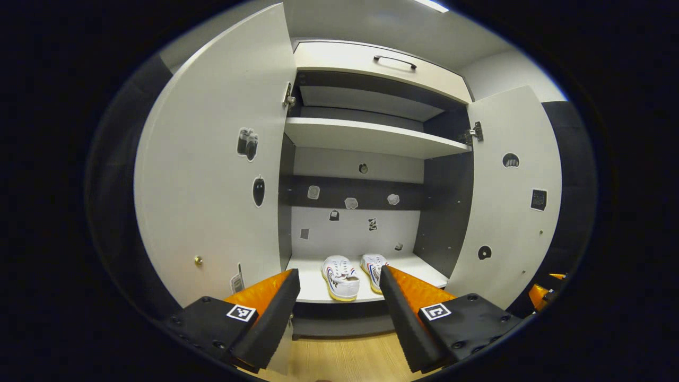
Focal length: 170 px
The range from the camera to the shoe cabinet @ (371, 138) is 44.6 cm.
In this image, the depth of the point at (319, 295) is roughly 37.4 cm.
distance from the point at (350, 77) to the shoe cabinet @ (371, 138) is roughly 21.7 cm
Between the point at (411, 247) and the point at (476, 215), the lens is nearest to the point at (476, 215).
